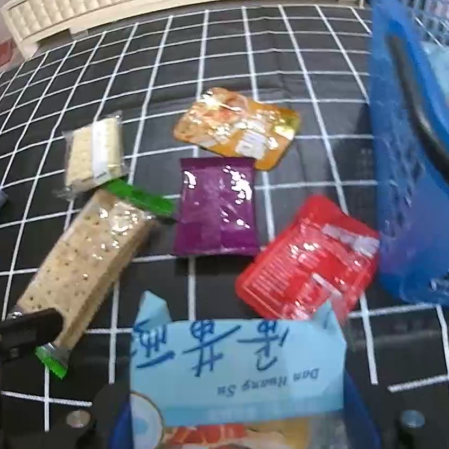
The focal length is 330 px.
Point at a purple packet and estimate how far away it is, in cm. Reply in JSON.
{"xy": [215, 212], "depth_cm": 21.6}
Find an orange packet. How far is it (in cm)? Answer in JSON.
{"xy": [223, 122], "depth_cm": 24.8}
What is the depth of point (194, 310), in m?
0.198
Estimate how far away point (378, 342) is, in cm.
18.1
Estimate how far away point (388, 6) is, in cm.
10.9
